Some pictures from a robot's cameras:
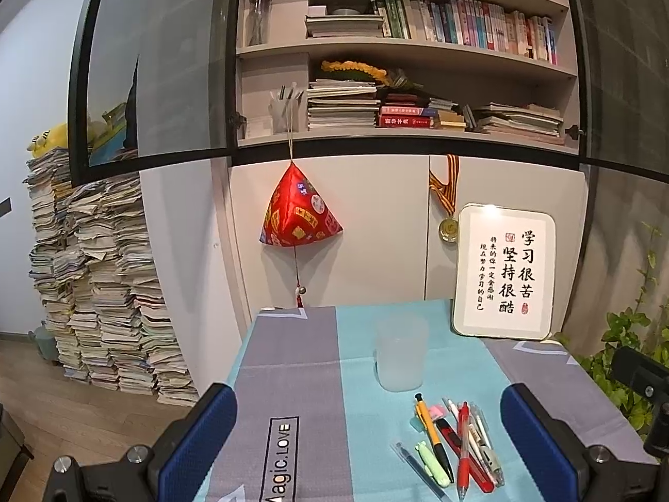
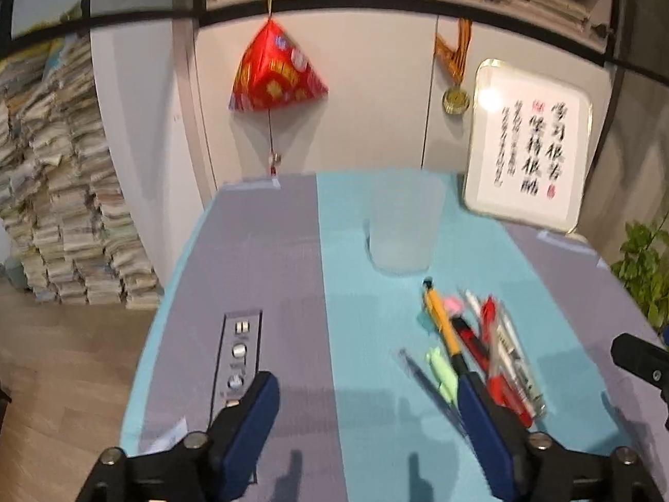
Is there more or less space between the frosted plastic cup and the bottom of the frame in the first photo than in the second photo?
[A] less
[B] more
A
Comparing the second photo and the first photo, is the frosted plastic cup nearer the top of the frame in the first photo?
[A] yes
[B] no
B
